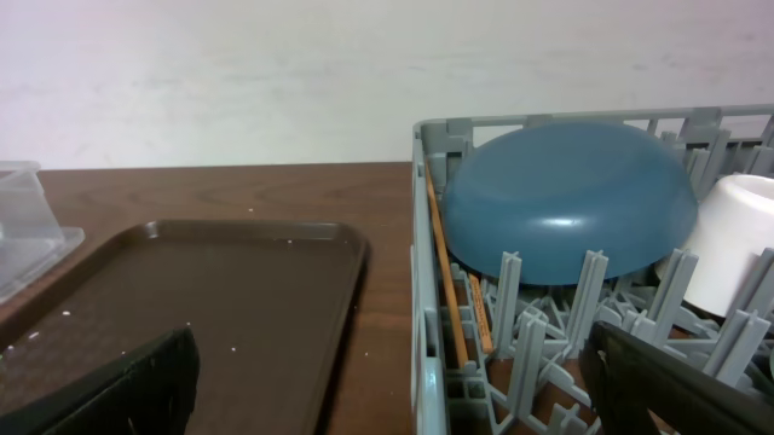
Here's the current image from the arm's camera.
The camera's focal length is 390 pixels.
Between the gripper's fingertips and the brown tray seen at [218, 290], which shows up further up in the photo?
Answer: the brown tray seen at [218, 290]
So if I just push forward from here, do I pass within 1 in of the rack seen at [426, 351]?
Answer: no
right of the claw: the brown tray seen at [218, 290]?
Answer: no
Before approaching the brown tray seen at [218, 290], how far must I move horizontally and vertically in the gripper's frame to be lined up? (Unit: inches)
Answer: left: 6.3 in, down: 5.9 in
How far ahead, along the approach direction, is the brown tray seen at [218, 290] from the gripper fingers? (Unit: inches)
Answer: 9.3 in
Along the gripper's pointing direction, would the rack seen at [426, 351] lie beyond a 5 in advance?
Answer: no
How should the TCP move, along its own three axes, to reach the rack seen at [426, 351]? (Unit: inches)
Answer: right: 0.8 in, down: 2.3 in, forward: 2.6 in
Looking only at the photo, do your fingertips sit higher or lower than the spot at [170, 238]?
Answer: lower
